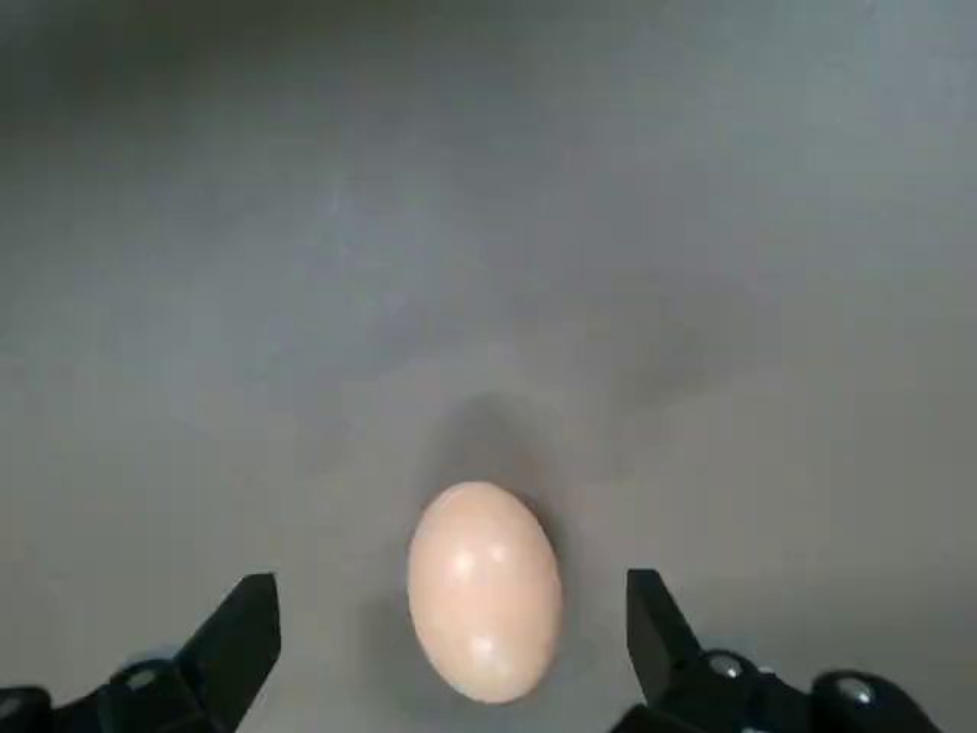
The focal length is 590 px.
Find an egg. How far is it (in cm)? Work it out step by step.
Location: (483, 573)
Endpoints: (484, 483), (484, 701)
Span in the image = 701 − 483 = 218 px
Real span ≈ 5.3 cm
Depth = focal length × real span ÷ span in the image = 590 × 5.3 ÷ 218 = 14.3 cm
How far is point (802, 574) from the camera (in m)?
0.18
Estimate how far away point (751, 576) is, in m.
0.18
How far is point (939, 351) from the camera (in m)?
0.19
